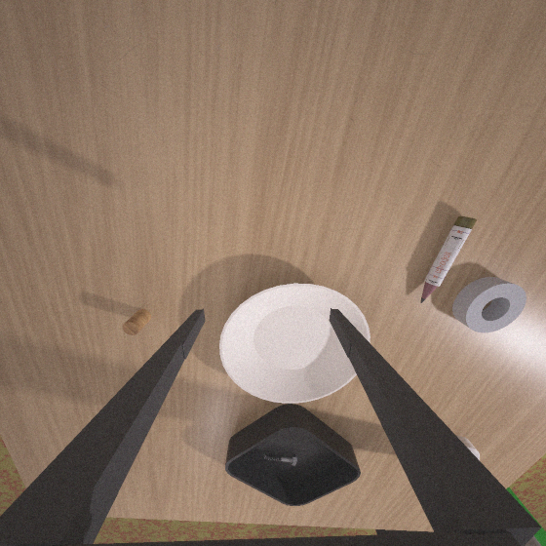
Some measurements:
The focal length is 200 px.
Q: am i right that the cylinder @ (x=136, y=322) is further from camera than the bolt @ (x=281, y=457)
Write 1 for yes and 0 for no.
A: 0
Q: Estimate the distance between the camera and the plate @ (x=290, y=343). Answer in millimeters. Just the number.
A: 268
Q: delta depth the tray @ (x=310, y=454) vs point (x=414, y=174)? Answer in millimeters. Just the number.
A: 163
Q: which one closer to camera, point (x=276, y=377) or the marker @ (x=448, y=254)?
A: marker @ (x=448, y=254)
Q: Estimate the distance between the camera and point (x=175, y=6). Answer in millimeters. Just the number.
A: 153
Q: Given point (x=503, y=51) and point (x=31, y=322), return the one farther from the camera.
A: point (x=31, y=322)
